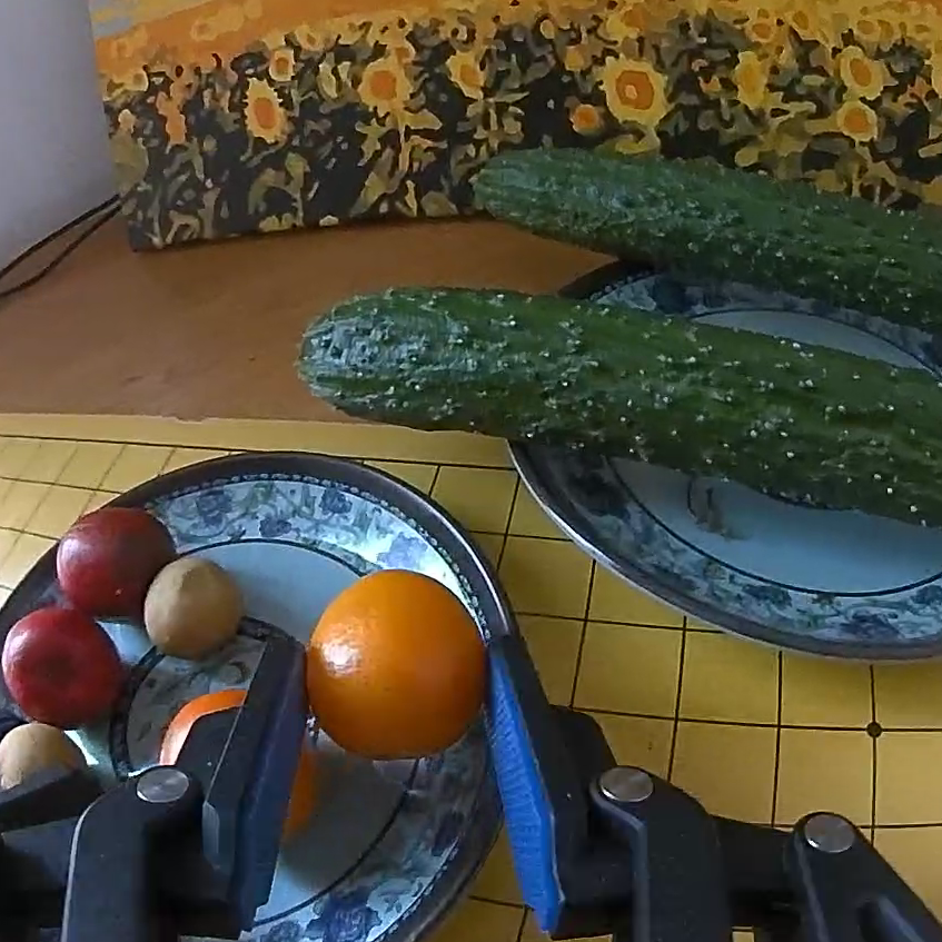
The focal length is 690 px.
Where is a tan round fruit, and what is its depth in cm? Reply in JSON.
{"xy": [190, 604], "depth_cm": 15.1}
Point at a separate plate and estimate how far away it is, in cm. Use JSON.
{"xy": [395, 840], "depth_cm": 12.3}
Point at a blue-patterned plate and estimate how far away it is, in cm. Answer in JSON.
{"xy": [833, 584], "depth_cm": 13.1}
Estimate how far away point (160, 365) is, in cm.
27.5
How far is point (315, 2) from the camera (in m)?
0.259
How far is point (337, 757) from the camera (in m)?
0.140
